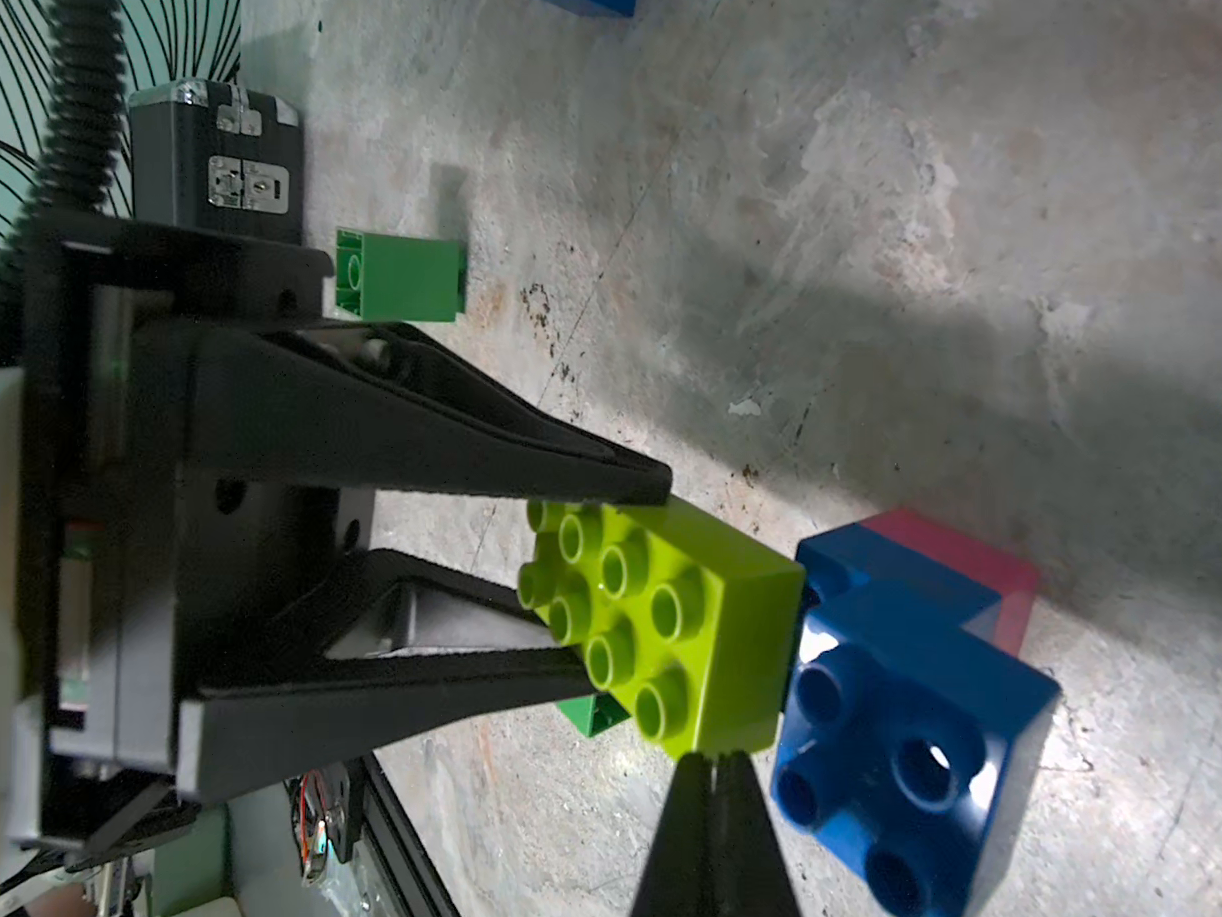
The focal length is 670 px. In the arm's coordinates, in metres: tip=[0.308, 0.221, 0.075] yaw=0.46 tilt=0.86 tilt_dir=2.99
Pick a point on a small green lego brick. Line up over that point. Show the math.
Small green lego brick: at (651, 588)
Going straight down, the gripper lands at: (767, 750)
Error right in the picture: about -0.021 m
Error up in the picture: about 0.020 m
Picture right, in the arm's axes = (cos(yaw), sin(yaw)) = (cos(0.46), sin(0.46)) = (0.896, 0.444)
Picture up, in the arm's axes = (-sin(yaw), cos(yaw)) = (-0.444, 0.896)
Move = error right * picture right + error up * picture up = -0.021 * (0.896, 0.444) + 0.020 * (-0.444, 0.896) = (-0.028, 0.009) m
New position = tip + move = (0.308, 0.221) + (-0.028, 0.009) = (0.280, 0.230) m
Distance to move = sqrt((-0.028)^2 + 0.009^2) = 0.029 m
Lined up to begin with (within 0.02 m)? 0.029 >= 0.02, so no
